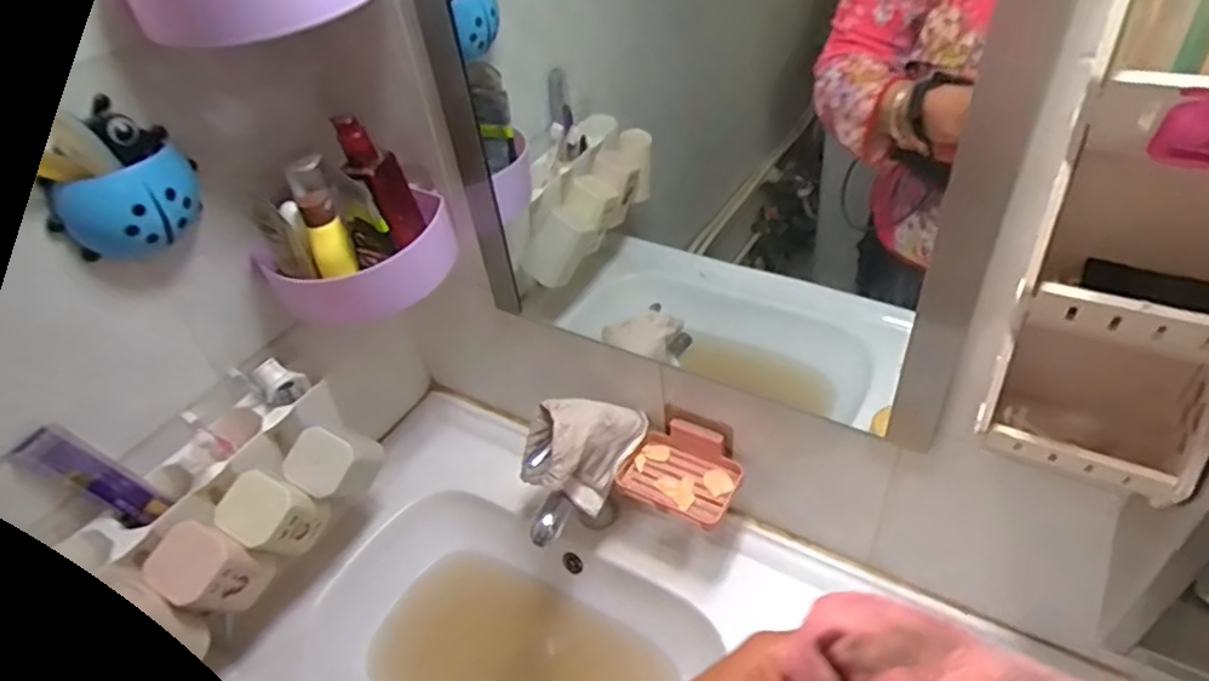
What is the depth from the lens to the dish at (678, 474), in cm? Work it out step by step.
Opposite edges: (619, 464), (729, 509)
Real size parallel to the image plane ≈ 13.2 cm
Size in the image = √((729 - 619)² + (509 - 464)²) = 119 px
Focal length ≈ 710 px
Depth = focal length · real size / size in the image = 710 · 13.2 / 119 = 78.8 cm
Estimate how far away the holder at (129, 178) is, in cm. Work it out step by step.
Opposite edges: (100, 93), (99, 259)
Real size parallel to the image plane ≈ 13.8 cm
Size in the image = √((100 - 99)² + (259 - 93)²) = 166 px
Depth = focal length · real size / size in the image = 710 · 13.8 / 166 = 59.0 cm
